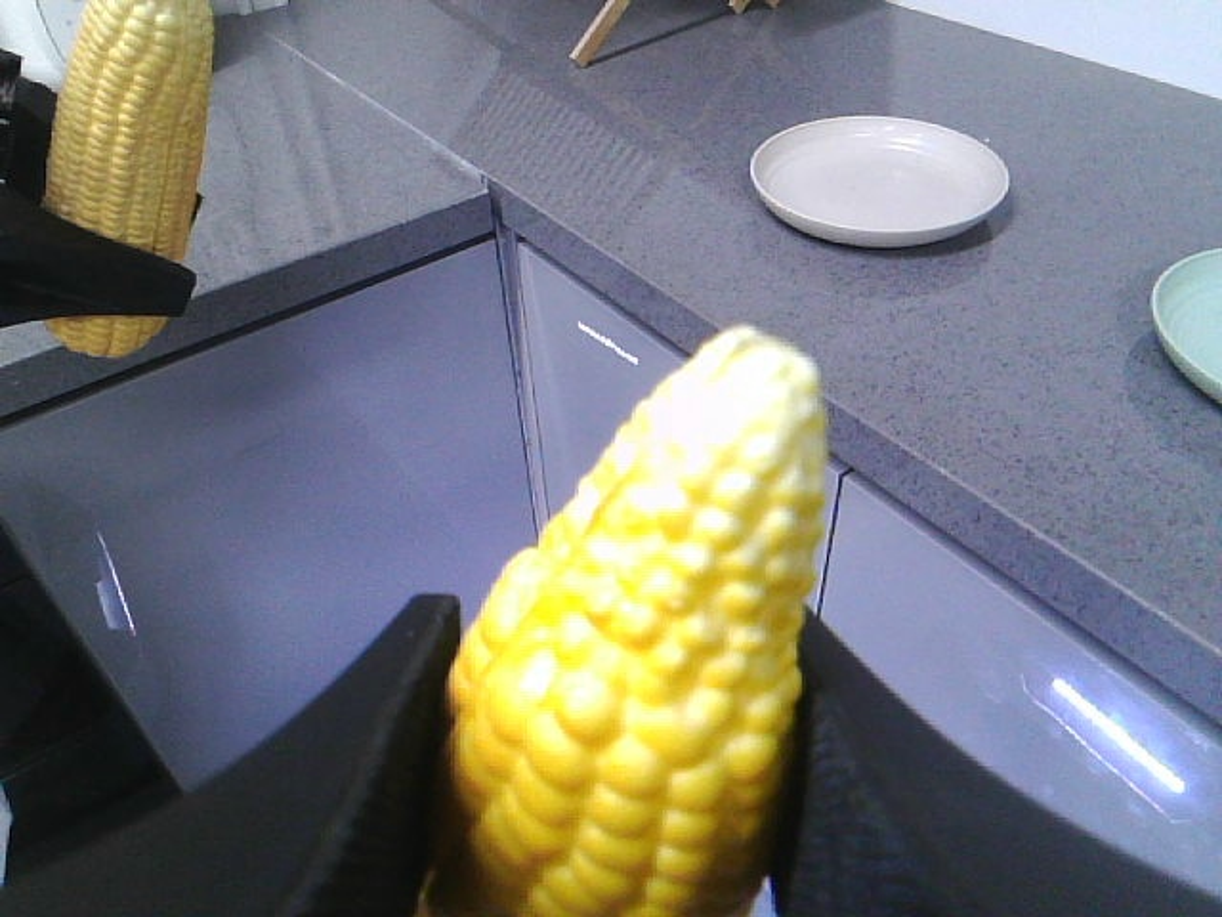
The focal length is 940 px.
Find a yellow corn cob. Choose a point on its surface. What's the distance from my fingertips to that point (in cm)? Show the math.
Where the fingertips would meet: pixel (612, 662), depth ≈ 12.0 cm
Yellow corn cob: pixel (625, 682), depth ≈ 8.2 cm
Forward = object depth − fingertip depth = 8.2 − 12.0 = -3.8 cm
Right of the fingertips ≈ 0.1 cm
Down from the fingertips ≈ -0.8 cm
Total distance = √(forward² + right² + down²) = √((-3.8)² + 0.1² + (-0.8)²) = 3.9 cm
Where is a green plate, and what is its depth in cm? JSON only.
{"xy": [1186, 300], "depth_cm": 65.3}
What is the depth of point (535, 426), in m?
1.007
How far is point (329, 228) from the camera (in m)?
0.796
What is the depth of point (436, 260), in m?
0.845
